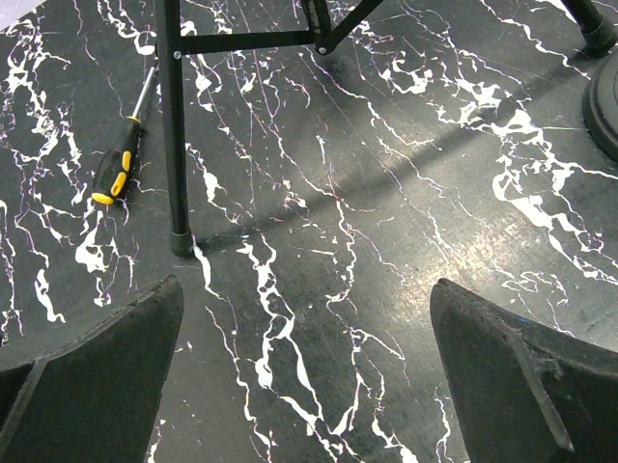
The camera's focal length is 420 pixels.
Q: Swiping the yellow-and-black screwdriver located at [113, 174] away from the gripper: left or right, from the camera's view?
A: Left.
Q: Taking horizontal pixel position as a number rising toward the right, does the yellow-and-black screwdriver located at [113, 174] score higher than the tall black tripod located at [323, 34]?
A: No.
Q: Scrolling through this picture from its upper end, which of the tall black tripod located at [323, 34] or the yellow-and-black screwdriver located at [113, 174] do you come across first?
A: The tall black tripod.
